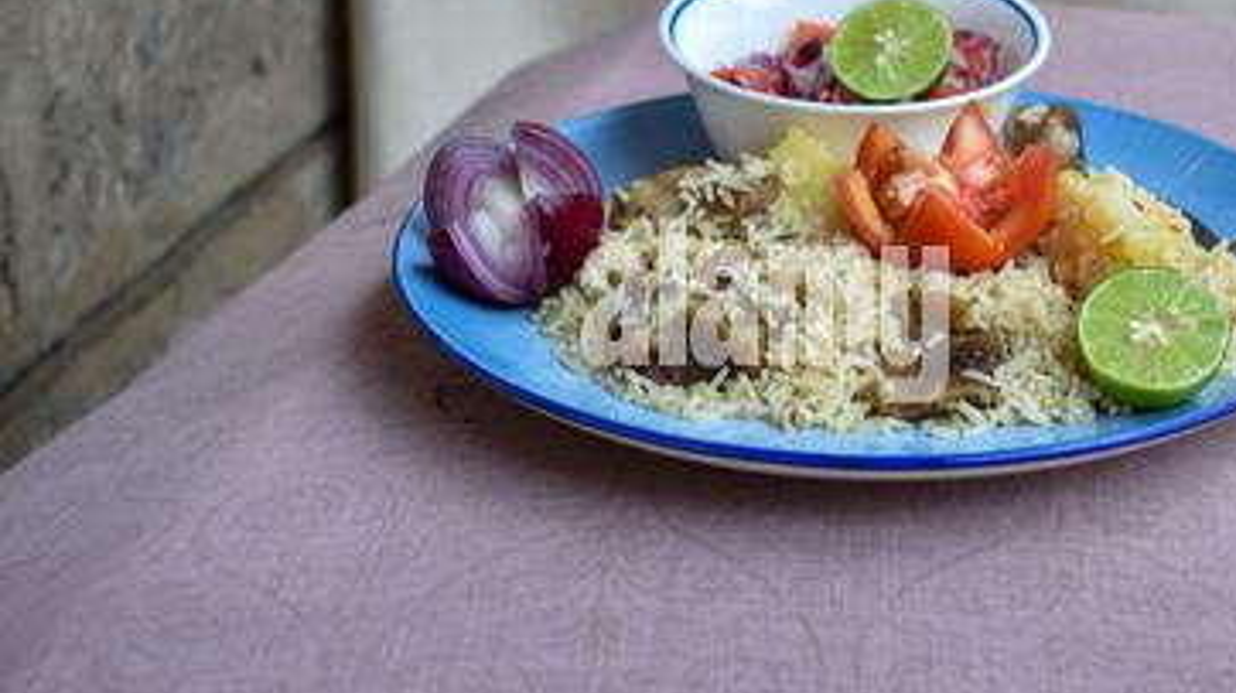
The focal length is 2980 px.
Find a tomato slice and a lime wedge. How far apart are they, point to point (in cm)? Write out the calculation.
Tomato slice: pixel (950, 196), depth ≈ 84.7 cm
Lime wedge: pixel (1152, 336), depth ≈ 78.6 cm
Offset across the image ≈ 6.4 cm
Depth offset = 84.7 - 78.6 = 6.1 cm
Straight-line distance = √(offset across the image² + depth offset²) = √(6.4² + 6.1²) = 8.8 cm
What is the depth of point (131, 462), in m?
0.825
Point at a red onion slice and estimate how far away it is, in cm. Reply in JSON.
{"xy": [513, 213], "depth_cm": 85.6}
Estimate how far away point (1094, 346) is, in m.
0.788
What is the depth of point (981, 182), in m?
0.862
